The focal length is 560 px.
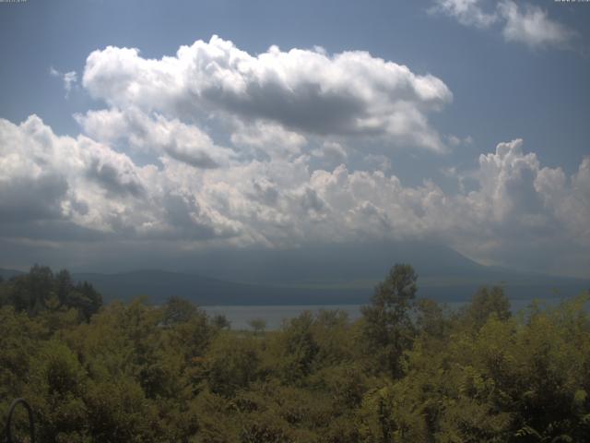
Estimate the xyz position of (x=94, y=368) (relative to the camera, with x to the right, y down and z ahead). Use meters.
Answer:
(-6.71, 4.92, 18.75)

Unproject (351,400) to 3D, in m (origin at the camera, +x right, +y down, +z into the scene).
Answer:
(1.84, 5.80, 18.22)

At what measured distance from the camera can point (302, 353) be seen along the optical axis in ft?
105

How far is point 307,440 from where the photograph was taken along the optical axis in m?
15.8

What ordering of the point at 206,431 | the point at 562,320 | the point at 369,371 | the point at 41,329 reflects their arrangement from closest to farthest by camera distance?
the point at 562,320
the point at 206,431
the point at 369,371
the point at 41,329

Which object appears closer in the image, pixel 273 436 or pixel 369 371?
pixel 273 436

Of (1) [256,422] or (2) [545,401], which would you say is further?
(1) [256,422]

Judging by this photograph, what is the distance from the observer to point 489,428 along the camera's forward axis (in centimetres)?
1194

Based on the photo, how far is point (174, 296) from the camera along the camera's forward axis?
67.8 m

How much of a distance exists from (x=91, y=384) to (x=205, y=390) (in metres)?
8.25

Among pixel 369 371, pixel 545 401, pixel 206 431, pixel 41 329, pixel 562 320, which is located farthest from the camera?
pixel 41 329

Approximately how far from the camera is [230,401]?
67.8 ft

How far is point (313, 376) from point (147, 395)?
9.28 m

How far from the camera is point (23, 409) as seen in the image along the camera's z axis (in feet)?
50.8

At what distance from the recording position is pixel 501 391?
1211 cm

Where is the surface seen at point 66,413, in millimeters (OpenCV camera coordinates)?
(-6017, 5069, 14781)

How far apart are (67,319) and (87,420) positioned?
32032 millimetres

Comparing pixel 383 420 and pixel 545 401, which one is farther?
pixel 383 420

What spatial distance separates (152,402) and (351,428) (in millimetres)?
7954

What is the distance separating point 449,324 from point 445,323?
45cm

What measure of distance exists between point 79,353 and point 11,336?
6.36m

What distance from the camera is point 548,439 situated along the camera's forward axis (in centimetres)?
1184

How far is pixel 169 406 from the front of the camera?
69.0 ft
